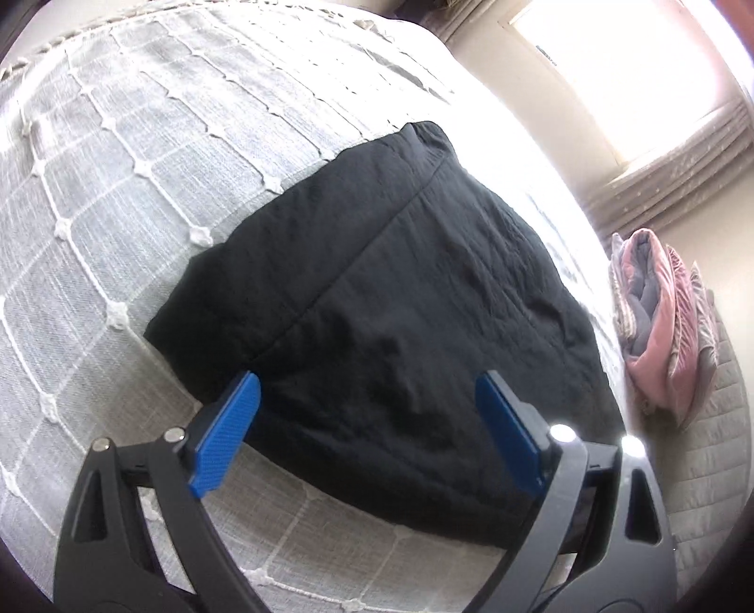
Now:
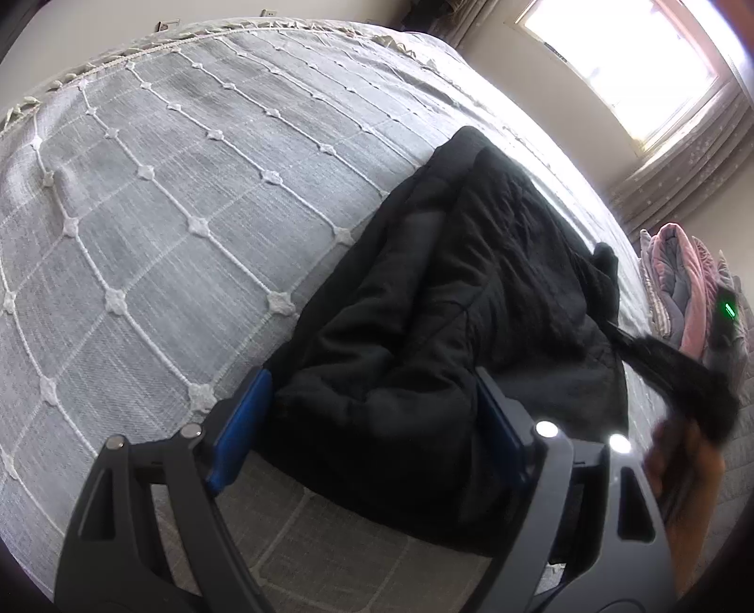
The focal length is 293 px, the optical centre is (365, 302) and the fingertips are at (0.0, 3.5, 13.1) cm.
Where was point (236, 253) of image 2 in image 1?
[170, 192]
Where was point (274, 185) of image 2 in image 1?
[216, 138]
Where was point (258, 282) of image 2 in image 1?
[183, 217]
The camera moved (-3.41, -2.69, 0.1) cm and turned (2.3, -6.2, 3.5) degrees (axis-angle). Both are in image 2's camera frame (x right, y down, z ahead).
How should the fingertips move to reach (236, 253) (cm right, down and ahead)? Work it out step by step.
In image 1: (170, 192)
Lens distortion: too large to triangulate
Depth: about 15.6 cm
Right of the camera: about -7.4 cm
Down from the camera: about -2.8 cm
Offset = (right, down, depth) - fingertips = (-7.4, -2.8, 15.6) - (0.0, 3.5, 13.1) = (-7.4, -6.3, 2.5) cm
Would closing now pinch that exact spot? no
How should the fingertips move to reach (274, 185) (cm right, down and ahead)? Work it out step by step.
In image 1: (216, 138)
Lens distortion: too large to triangulate
Depth: about 18.7 cm
Right of the camera: about -6.4 cm
Down from the camera: about -8.2 cm
Offset = (right, down, depth) - fingertips = (-6.4, -8.2, 18.7) - (0.0, 3.5, 13.1) = (-6.4, -11.7, 5.6) cm
Would closing now pinch that exact spot? no
